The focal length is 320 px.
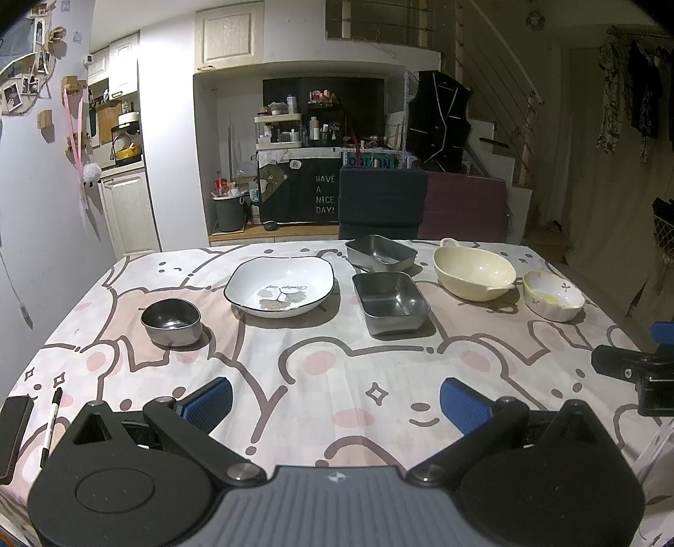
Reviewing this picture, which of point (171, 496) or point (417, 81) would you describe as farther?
point (417, 81)

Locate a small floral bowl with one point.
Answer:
(552, 295)

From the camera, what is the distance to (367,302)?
0.571 meters

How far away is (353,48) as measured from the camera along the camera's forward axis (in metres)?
1.553

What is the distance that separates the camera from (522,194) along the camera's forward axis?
2213 millimetres

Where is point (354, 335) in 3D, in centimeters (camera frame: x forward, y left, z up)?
(49.4, -2.8, -4.4)

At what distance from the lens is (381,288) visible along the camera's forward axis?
58.2cm

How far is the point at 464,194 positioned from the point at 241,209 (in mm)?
1658

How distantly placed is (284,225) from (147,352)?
6.728 ft

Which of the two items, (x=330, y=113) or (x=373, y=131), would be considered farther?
(x=373, y=131)

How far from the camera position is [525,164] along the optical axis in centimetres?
209.3

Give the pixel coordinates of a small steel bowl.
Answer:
(171, 322)

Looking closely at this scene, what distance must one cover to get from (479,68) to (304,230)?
1897mm

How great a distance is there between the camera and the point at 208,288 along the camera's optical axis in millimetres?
612

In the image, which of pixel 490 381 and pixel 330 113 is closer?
pixel 490 381

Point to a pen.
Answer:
(52, 424)

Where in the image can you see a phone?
(14,437)

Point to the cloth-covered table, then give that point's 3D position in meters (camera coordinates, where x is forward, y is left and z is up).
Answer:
(337, 370), at (0.428, -0.002, -0.087)

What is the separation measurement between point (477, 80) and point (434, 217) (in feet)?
3.853

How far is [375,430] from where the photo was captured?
345 millimetres

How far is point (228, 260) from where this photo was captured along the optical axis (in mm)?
723

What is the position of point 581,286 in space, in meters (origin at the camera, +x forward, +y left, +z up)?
(2.225, -2.230, 0.190)
